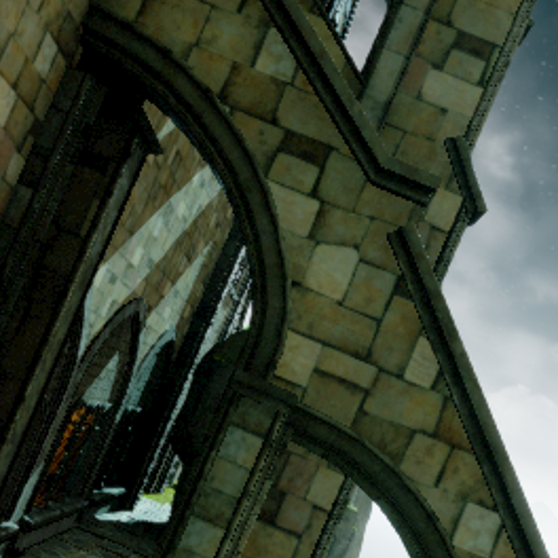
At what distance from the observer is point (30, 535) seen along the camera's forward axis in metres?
12.6

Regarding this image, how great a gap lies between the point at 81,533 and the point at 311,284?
1080 centimetres

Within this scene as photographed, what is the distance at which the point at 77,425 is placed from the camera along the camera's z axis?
13582mm

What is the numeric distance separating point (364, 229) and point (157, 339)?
10.5 meters

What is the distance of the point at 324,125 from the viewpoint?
839 cm

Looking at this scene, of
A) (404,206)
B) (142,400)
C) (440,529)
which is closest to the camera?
(440,529)

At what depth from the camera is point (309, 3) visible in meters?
13.5

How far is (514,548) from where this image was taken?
7201 millimetres

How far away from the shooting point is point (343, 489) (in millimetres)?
11366

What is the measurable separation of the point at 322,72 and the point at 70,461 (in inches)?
398

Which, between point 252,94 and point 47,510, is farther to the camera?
point 47,510

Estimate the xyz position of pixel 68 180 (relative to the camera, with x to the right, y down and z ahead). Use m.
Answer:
(-2.52, -1.08, 8.55)

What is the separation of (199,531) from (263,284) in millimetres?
2939

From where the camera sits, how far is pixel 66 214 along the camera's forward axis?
8.46 m

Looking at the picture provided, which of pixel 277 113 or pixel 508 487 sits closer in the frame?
pixel 508 487

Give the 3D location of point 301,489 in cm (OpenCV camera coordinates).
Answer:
(40, 375, 1145)

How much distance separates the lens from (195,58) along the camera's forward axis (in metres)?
8.59

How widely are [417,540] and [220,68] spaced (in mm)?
5937

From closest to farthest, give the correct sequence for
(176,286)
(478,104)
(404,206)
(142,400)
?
(404,206), (478,104), (176,286), (142,400)

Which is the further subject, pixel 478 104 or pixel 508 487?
pixel 478 104

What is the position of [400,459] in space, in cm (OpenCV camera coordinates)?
(140, 210, 749)

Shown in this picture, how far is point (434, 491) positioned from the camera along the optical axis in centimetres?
741

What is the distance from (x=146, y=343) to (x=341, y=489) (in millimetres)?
7132
